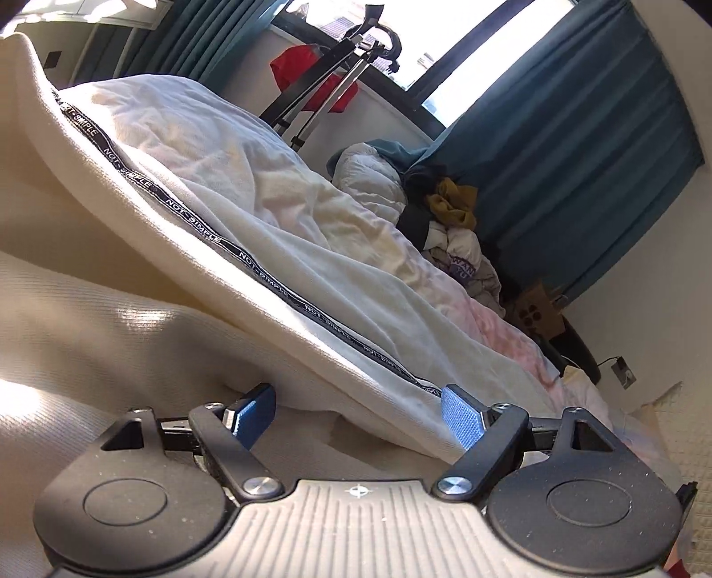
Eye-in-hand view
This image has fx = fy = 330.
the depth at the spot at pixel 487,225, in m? 1.626
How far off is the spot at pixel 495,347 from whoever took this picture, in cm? 57.3
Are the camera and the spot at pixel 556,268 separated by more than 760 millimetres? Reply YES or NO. YES
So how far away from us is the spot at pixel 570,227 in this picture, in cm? 162.0
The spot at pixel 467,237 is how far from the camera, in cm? 115.6
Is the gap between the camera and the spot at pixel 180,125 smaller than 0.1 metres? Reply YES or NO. NO
